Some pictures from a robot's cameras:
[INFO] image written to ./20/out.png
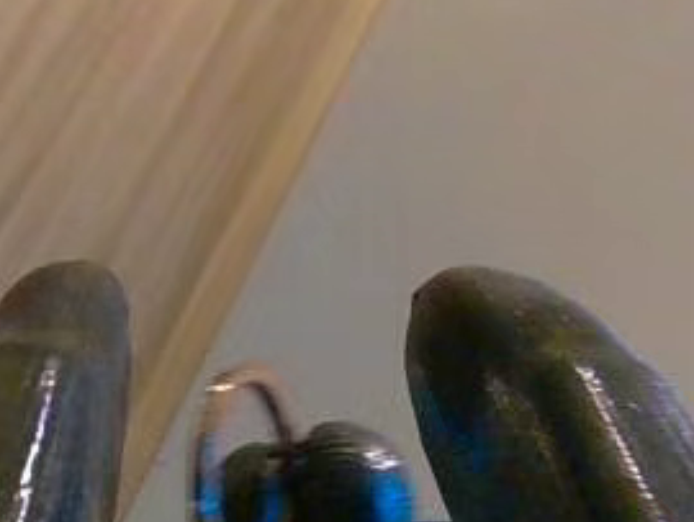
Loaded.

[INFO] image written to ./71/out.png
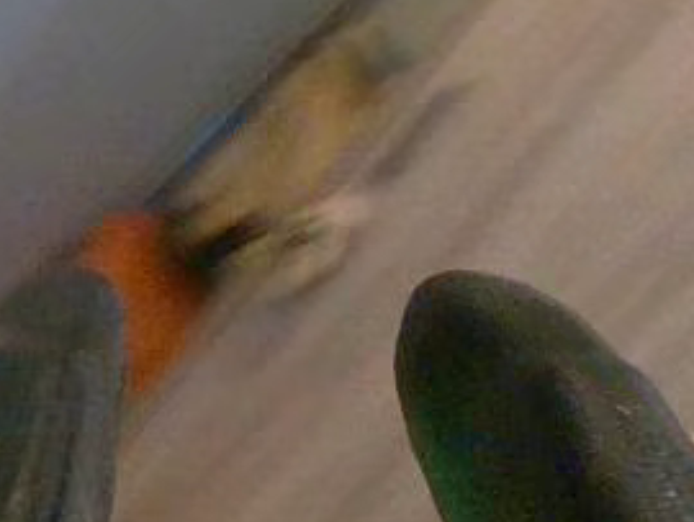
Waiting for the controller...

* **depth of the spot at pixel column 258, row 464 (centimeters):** 90
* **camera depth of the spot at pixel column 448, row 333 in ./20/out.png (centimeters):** 9
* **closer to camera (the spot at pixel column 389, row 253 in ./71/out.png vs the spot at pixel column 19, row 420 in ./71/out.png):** spot at pixel column 19, row 420 in ./71/out.png
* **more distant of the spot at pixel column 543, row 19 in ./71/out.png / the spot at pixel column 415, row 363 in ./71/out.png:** spot at pixel column 543, row 19 in ./71/out.png
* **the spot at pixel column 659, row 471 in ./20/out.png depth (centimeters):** 7
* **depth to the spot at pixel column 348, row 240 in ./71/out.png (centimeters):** 91
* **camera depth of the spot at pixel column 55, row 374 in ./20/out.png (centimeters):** 7
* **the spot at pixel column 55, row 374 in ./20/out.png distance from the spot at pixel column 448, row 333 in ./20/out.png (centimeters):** 4
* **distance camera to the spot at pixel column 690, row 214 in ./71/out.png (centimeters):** 84
